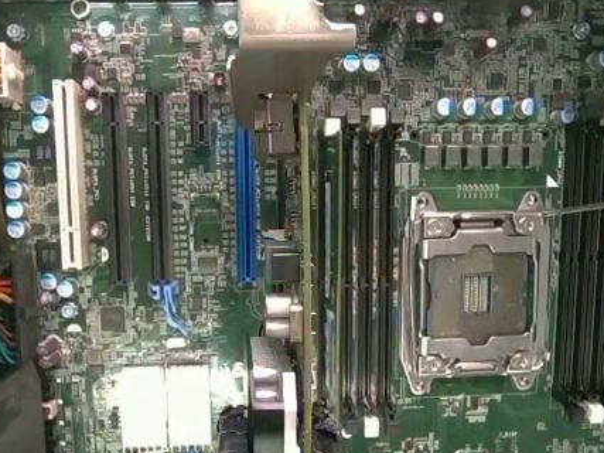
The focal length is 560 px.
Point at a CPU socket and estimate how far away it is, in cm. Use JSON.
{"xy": [474, 320], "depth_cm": 28.1}
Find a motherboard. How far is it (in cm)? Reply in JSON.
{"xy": [463, 136], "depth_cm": 27.1}
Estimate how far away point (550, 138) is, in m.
0.274
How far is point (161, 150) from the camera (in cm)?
25.8
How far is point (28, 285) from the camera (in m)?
0.260
